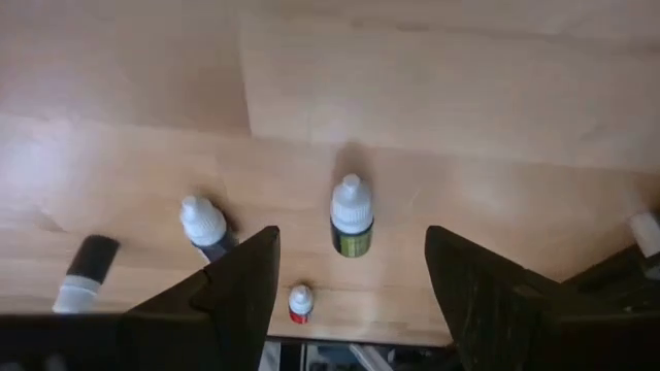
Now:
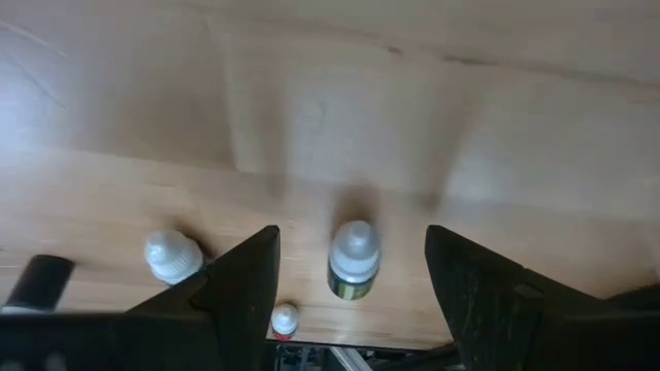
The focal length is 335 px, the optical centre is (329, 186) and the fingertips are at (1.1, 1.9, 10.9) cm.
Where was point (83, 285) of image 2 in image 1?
[122, 271]
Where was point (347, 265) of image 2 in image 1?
[345, 215]
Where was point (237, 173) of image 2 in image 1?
[252, 139]
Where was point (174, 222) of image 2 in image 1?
[202, 190]
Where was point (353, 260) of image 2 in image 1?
[349, 207]
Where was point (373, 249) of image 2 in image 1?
[367, 198]
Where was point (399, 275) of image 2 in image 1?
[403, 245]
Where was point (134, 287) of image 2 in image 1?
[166, 269]
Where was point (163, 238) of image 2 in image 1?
[194, 200]
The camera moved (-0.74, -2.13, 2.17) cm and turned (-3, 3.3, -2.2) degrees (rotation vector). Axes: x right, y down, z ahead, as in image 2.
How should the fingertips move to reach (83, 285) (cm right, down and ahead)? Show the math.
Same point in image 1: (122, 271)
Lens distortion: small
Corrected for the turn = (122, 271) rotated by (3, -3.3, 2.2) degrees = (94, 247)
Parallax in y = 247 − 285 = -38 px
Pixels from centre = 247 − 186 = 61 px
Depth = (focal length × move down − pixels from centre × move ahead) ÷ parallax = (335 × (-2.13) − 61 × 2.17) ÷ (-38) = (-713.55 − 132.37) ÷ (-38) = -845.92 ÷ (-38) = 22.3 cm
Right of the camera ≈ -16.7 cm
Down from the camera ≈ 6.8 cm
From the fingertips = (right, down, depth) − fingertips = (-16.7, 6.8, 22.3) − (1.1, 1.9, 10.9) = (-17.8, 4.9, 11.4) cm
Between the fingers? no
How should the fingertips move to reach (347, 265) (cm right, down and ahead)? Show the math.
Same point in image 1: (345, 215)
Lens distortion: small
Corrected for the turn = (345, 215) rotated by (3, -3.3, 2.2) degrees = (325, 198)
Parallax in y = 198 − 265 = -67 px
Pixels from centre = 198 − 186 = 12 px
Depth = (focal length × move down − pixels from centre × move ahead) ÷ parallax = (335 × (-2.13) − 12 × 2.17) ÷ (-67) = (-713.55 − 26.04) ÷ (-67) = -739.59 ÷ (-67) = 11.0 cm
Right of the camera = (x − centre x) × depth ÷ focal length = (347 − 329) × 11.0 ÷ 335 = 0.6 cm
Down from the camera = (y − centre y) × depth ÷ focal length = (265 − 186) × 11.0 ÷ 335 = 2.6 cm
From the fingertips = (right, down, depth) − fingertips = (0.6, 2.6, 11.0) − (1.1, 1.9, 10.9) = (-0.5, 0.7, 0.1) cm
Between the fingers? yes
